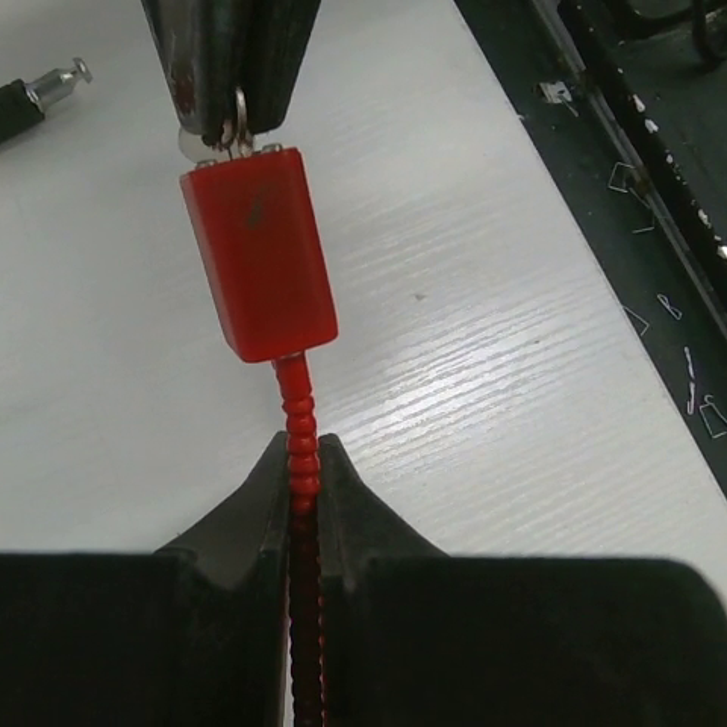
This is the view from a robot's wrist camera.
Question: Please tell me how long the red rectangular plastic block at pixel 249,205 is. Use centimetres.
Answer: 3.0

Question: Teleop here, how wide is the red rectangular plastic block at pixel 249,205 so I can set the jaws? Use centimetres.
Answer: 1.8

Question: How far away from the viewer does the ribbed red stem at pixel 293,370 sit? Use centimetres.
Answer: 9.8

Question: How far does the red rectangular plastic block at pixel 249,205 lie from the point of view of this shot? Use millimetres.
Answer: 86

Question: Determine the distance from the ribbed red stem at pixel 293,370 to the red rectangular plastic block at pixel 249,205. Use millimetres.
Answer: 27

